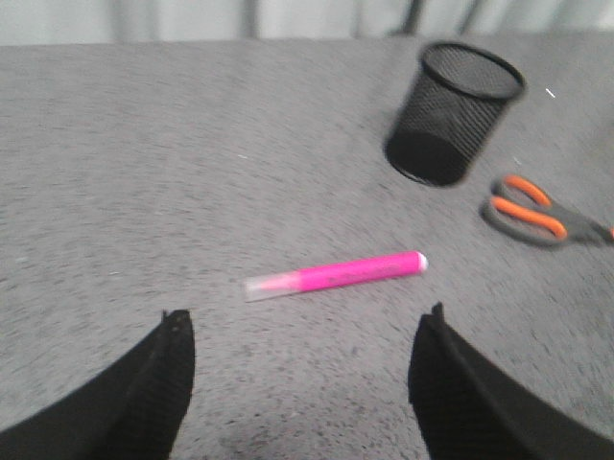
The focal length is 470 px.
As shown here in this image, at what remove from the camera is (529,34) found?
713 millimetres

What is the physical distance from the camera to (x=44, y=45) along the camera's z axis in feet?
1.484

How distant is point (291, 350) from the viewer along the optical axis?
28.4cm

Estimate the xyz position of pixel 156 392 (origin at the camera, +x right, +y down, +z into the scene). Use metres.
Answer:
(-0.027, 0.032, 0.085)

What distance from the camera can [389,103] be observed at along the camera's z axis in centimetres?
50.3

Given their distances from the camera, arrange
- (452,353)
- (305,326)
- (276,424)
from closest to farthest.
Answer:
(452,353) → (276,424) → (305,326)

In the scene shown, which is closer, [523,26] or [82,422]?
[82,422]

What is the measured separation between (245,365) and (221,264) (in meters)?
0.074

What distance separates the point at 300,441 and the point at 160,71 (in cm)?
36.0

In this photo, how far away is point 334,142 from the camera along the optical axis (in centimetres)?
43.6

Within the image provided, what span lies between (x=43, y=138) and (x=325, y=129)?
0.235m

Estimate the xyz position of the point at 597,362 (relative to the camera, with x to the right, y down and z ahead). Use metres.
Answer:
(0.194, 0.102, 0.320)

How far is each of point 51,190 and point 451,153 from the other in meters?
0.308

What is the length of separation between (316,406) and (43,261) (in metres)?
0.187

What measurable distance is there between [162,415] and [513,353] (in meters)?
0.282

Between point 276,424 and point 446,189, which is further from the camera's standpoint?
point 446,189

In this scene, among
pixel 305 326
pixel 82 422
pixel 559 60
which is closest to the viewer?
pixel 82 422

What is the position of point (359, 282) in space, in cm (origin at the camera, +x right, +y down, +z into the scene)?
(3.5, 4.9, 32.5)

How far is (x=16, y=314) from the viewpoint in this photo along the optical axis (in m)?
0.268

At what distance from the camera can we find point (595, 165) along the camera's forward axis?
490 mm

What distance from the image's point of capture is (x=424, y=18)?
65.3 cm

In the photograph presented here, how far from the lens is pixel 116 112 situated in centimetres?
40.6
